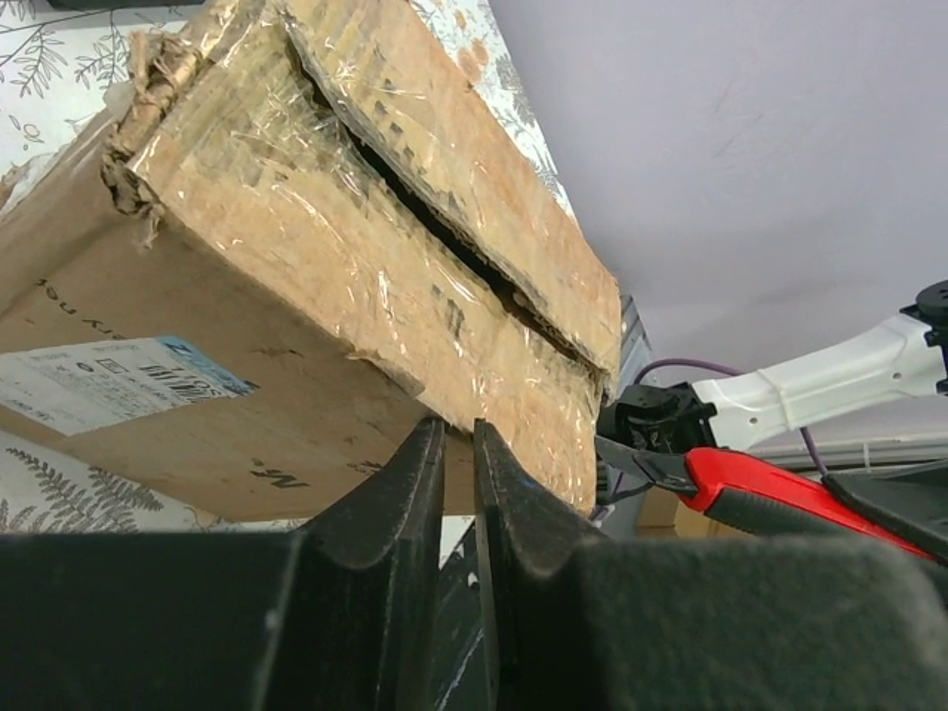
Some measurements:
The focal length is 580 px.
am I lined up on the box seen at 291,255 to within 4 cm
no
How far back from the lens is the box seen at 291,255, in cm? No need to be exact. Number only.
11
